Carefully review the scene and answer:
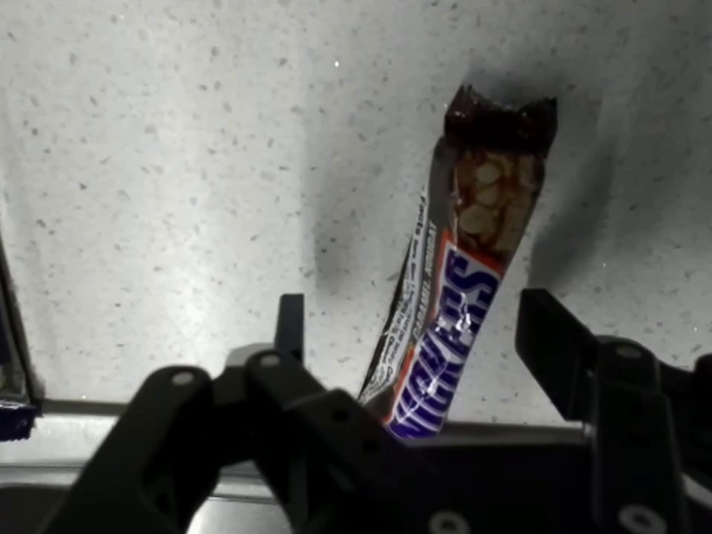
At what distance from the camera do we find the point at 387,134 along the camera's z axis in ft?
0.539

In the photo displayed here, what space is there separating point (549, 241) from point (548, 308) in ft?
0.121

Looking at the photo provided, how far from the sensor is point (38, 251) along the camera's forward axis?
0.592 feet

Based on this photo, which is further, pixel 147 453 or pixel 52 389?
pixel 52 389

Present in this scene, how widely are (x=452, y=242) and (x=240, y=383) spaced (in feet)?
0.225

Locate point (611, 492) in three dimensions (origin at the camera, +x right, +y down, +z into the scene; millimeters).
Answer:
(34, 30, 76)

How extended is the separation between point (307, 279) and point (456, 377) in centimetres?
5.8

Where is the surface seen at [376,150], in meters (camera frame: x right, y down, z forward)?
(0.006, -0.036, 0.166)

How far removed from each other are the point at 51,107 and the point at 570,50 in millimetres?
154

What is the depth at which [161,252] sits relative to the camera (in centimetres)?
18.1

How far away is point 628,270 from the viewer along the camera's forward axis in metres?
0.182

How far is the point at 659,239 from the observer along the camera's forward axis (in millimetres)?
177

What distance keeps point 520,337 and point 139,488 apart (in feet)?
0.376

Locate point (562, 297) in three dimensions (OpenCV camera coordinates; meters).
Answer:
(0.068, 0.010, 0.186)

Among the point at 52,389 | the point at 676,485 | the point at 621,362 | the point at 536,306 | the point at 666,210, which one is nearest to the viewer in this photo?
the point at 676,485

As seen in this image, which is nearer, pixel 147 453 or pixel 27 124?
pixel 147 453

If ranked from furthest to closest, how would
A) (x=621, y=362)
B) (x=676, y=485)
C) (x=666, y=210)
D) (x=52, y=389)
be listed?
1. (x=52, y=389)
2. (x=666, y=210)
3. (x=621, y=362)
4. (x=676, y=485)

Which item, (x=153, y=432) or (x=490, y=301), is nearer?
(x=153, y=432)

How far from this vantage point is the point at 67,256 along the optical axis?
0.595 feet

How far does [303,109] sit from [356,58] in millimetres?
21

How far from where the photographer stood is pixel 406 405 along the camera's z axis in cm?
16.9

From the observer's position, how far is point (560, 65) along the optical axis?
0.156 m

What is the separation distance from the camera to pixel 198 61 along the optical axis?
6.11 inches
